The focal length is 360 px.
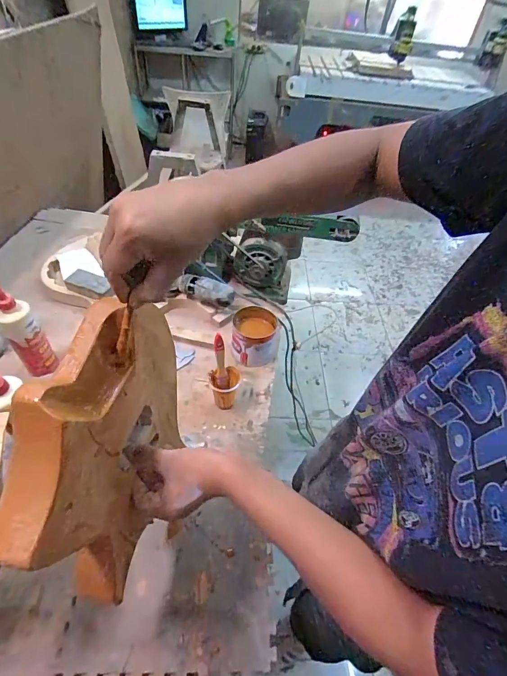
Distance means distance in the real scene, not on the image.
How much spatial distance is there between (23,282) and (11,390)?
0.58 m

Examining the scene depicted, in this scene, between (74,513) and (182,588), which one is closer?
(74,513)

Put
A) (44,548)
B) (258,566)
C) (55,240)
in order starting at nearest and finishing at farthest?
(44,548), (258,566), (55,240)

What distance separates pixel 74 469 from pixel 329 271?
83.27 inches

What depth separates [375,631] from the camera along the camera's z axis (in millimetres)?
310

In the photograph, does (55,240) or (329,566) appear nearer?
(329,566)

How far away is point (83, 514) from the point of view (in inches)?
12.86

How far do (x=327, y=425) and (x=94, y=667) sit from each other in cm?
118.4

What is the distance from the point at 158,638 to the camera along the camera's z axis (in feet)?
1.71

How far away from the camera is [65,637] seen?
0.52 m

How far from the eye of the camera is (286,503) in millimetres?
392

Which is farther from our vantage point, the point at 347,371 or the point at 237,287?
the point at 347,371

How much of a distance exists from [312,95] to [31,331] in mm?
2473

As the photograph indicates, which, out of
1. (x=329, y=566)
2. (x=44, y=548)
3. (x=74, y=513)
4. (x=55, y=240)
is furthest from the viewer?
(x=55, y=240)

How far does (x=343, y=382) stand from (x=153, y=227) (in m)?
1.53

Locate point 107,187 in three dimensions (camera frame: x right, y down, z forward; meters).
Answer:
(-0.776, -0.803, 1.906)

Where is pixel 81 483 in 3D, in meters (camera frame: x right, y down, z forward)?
(-0.154, 0.130, 0.320)

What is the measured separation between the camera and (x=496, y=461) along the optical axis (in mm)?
246

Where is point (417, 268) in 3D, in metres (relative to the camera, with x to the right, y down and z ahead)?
(1.069, -0.457, 2.344)

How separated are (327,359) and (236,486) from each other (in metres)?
1.46

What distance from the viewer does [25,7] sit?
1265 millimetres

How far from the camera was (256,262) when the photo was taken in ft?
3.06

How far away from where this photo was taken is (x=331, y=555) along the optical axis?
357mm
